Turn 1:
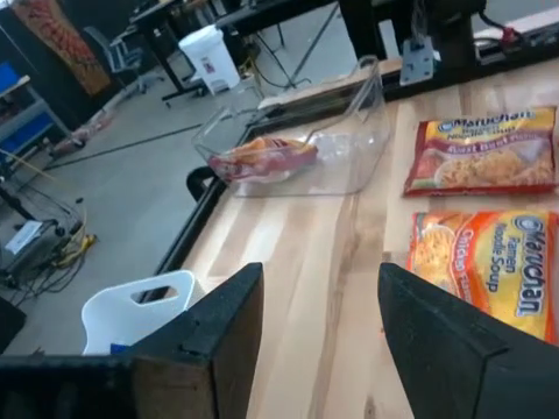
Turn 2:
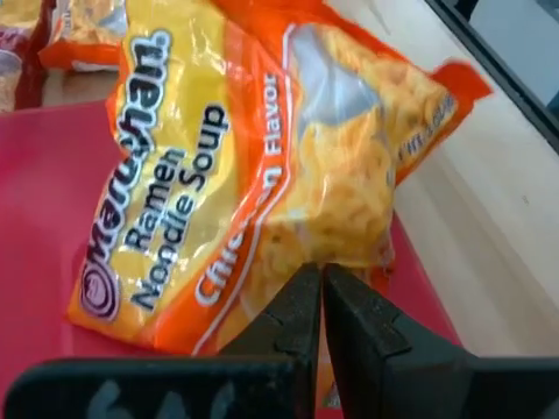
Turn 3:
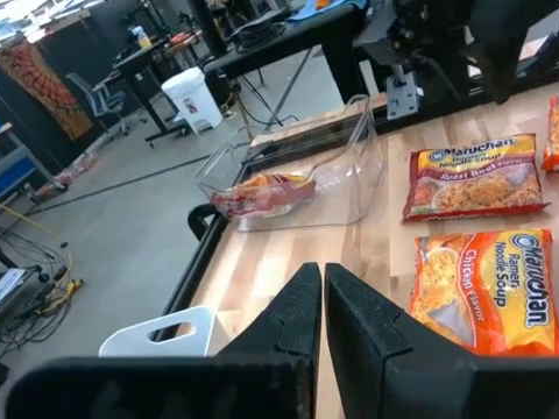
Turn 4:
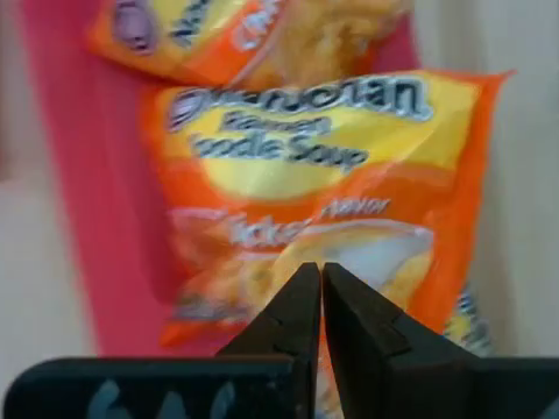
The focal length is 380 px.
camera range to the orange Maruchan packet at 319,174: 0.4 ft
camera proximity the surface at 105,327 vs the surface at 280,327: the surface at 280,327
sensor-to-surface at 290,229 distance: 0.4 ft
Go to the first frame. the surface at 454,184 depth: 1.3 ft
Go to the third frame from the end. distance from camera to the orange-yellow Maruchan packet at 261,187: 0.4 ft
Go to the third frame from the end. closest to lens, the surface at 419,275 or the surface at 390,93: the surface at 390,93
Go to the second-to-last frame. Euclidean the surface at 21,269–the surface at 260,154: 10.2 ft
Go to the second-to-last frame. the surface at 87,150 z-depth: 18.6 ft
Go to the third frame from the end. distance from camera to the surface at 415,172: 0.7 ft
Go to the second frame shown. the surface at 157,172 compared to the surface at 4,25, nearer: the surface at 157,172
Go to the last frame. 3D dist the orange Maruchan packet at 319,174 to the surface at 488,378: 0.3 ft
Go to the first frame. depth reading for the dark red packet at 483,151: 1.3 ft
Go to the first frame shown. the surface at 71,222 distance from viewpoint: 10.5 ft
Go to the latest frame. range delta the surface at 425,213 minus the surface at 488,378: 0.3 ft
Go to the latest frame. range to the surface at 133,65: 0.5 ft
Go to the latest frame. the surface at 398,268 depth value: 0.4 ft
